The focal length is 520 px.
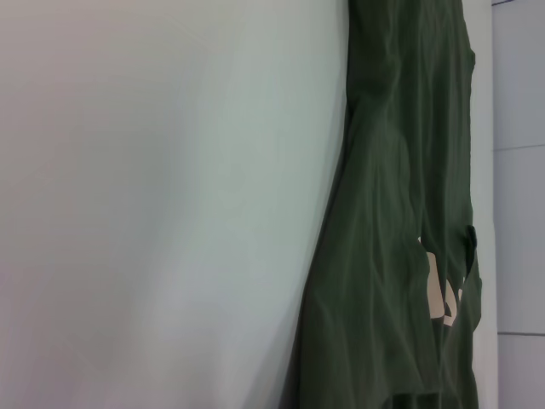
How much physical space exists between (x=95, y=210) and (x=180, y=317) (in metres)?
0.04

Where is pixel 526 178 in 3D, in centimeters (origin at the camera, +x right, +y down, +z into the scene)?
(51.6, -5.9, 104.0)

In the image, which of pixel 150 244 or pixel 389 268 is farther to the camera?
pixel 389 268

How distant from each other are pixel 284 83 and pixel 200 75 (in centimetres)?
6.5

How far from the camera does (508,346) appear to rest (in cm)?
93.2

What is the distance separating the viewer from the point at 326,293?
0.789 feet

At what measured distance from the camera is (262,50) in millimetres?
214

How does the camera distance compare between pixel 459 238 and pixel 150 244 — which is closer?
pixel 150 244

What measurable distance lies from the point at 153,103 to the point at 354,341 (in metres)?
0.15

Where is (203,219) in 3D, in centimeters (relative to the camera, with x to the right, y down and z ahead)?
(-2.1, 0.4, 17.1)

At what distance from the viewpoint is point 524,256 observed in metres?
0.98

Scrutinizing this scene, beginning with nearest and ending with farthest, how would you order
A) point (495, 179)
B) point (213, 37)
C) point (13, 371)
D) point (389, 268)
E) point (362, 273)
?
point (13, 371), point (213, 37), point (362, 273), point (389, 268), point (495, 179)

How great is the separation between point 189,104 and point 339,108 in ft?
0.46

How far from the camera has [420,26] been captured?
1.432 ft

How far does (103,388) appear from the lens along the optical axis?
131 millimetres

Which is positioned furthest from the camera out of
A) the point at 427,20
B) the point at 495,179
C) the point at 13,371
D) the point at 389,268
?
the point at 495,179

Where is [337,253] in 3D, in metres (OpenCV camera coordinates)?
(0.035, 0.022, 0.253)

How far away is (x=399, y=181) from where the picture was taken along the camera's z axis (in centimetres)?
36.6

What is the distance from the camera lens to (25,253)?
0.11 metres

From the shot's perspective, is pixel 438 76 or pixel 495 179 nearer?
pixel 438 76

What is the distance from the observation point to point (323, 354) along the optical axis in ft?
0.72

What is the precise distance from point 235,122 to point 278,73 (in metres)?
0.05

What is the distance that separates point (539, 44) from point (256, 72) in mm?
1147
